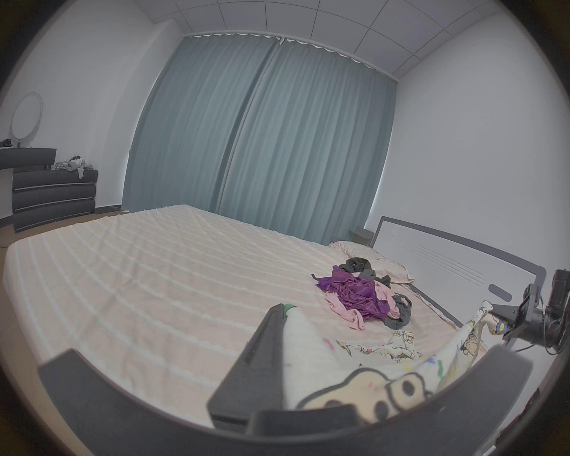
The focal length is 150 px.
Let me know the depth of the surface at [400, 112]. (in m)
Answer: 1.334 m
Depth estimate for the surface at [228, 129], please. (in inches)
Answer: 57.5 in
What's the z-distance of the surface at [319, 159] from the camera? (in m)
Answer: 1.567 m
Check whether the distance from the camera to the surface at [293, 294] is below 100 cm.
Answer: yep
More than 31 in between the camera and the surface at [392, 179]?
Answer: yep
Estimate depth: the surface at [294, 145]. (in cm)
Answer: 153.2 cm
